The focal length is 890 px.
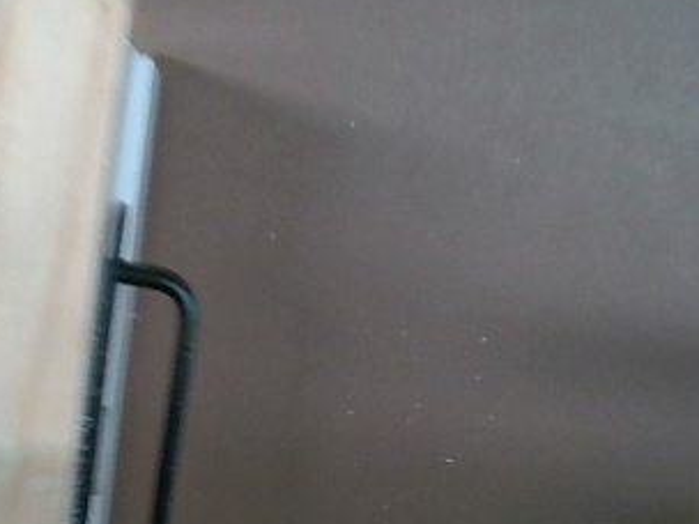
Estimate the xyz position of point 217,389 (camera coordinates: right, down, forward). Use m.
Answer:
(-0.072, 0.070, 0.479)

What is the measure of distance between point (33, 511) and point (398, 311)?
0.267 metres

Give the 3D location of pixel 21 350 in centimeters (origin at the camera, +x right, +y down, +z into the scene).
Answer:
(-9.6, 2.5, 24.9)

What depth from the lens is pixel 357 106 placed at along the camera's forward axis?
1.549 ft

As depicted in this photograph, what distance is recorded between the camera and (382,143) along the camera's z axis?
0.476 m

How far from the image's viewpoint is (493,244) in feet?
1.614

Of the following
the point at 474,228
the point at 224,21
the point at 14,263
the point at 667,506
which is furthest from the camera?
the point at 667,506

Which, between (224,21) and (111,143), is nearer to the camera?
(111,143)

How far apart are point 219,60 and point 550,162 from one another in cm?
18.0

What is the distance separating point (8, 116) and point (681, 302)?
1.277ft

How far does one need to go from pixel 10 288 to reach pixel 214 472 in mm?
263

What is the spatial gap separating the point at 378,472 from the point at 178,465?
112mm

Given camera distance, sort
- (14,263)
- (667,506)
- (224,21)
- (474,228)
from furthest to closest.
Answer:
(667,506), (474,228), (224,21), (14,263)

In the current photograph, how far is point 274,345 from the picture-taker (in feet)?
1.577

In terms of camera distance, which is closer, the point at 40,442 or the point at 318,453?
the point at 40,442

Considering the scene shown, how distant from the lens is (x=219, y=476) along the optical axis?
1.591 feet

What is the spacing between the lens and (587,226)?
0.499 metres

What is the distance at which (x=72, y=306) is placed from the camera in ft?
0.822

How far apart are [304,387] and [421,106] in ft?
0.522

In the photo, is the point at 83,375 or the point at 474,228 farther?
the point at 474,228

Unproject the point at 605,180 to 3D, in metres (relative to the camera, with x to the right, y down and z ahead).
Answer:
(0.132, -0.041, 0.498)

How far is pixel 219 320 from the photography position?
18.69 inches

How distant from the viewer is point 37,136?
243 millimetres
